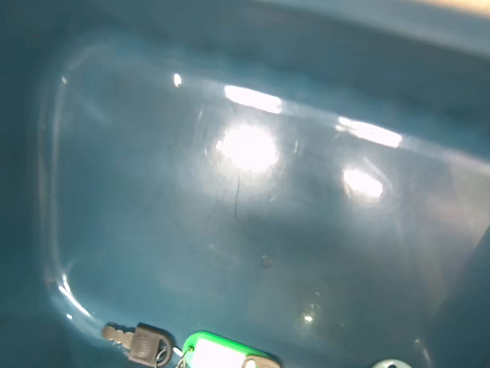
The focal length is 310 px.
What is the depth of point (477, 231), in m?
0.123
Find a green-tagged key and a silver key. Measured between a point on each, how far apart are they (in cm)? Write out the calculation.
Green-tagged key: at (213, 354), depth: about 15.7 cm
Silver key: at (148, 344), depth: about 16.1 cm
Gap across the image: about 3.4 cm
Depth gap = 16.1 - 15.7 = 0.4 cm
Straight-line distance = sqrt(gap across the image^2 + depth gap^2) = sqrt(3.4^2 + 0.4^2) = 3.4 cm
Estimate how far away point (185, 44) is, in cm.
11.2
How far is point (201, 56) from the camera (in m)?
0.117
